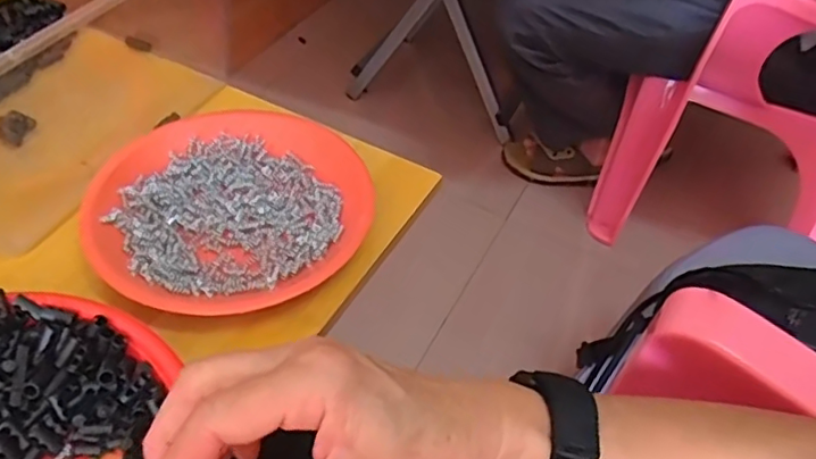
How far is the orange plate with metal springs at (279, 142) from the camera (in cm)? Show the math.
Endpoints: (80, 213), (374, 213)
Actual size ≈ 21.0 cm
Apparent size = 374 - 80 = 294 px
Focal length ≈ 660 px
Distance from the camera = focal length * actual size / apparent size = 660 * 21.0 / 294 = 47.1 cm
